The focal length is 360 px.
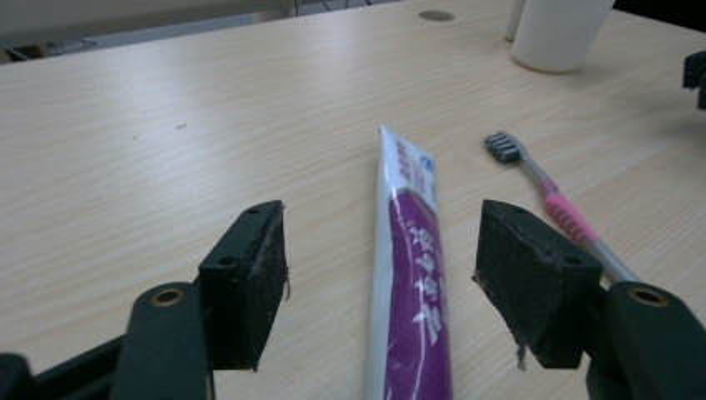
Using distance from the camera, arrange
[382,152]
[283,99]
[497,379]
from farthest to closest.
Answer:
[283,99] > [382,152] > [497,379]

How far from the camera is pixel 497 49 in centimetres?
45.2

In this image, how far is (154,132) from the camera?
30.5 centimetres

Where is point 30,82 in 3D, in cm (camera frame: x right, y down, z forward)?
(-35.1, -12.8, 39.2)

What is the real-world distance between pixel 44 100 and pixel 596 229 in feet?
1.605

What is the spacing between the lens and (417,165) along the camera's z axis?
0.749 ft

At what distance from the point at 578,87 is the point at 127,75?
1.587 ft

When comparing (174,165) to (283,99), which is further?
(283,99)

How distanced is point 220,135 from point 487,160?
0.212 meters

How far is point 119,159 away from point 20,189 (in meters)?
0.062

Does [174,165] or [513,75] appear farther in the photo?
[513,75]

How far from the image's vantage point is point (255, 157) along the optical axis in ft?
0.895

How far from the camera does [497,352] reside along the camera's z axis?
0.511 feet

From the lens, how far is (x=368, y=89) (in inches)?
14.36

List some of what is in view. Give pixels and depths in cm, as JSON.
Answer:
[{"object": "tube", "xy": [408, 250], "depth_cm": 16.8}]

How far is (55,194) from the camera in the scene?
0.797 feet

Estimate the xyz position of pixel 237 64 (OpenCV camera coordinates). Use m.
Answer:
(-0.137, -0.161, 0.426)

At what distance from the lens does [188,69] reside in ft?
1.364
